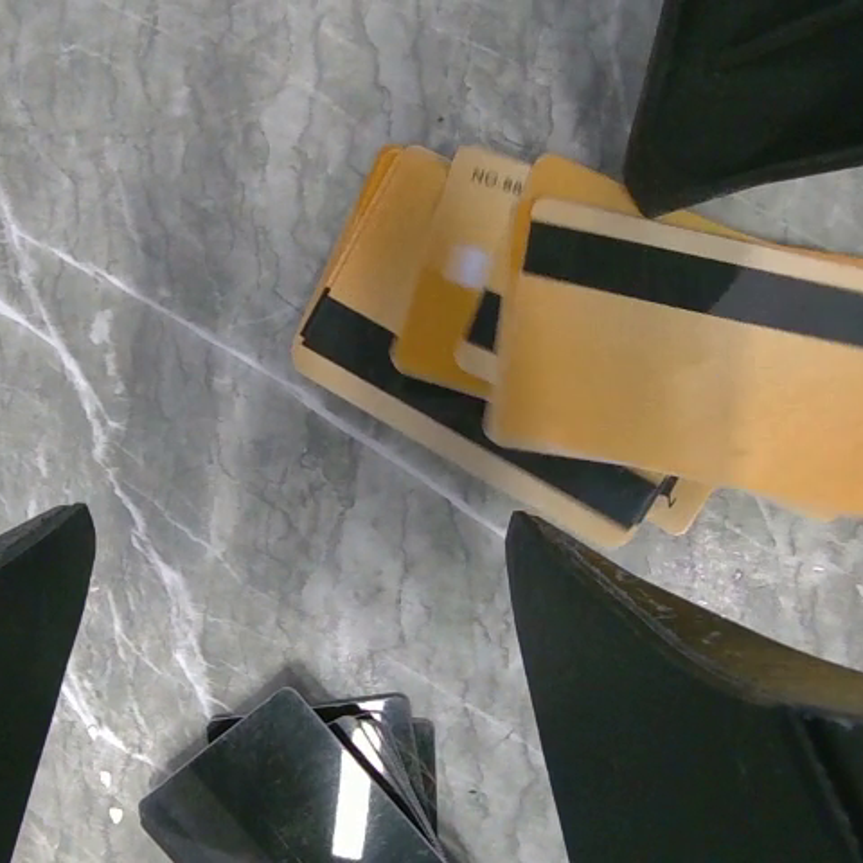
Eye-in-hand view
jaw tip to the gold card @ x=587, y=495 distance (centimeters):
6.7
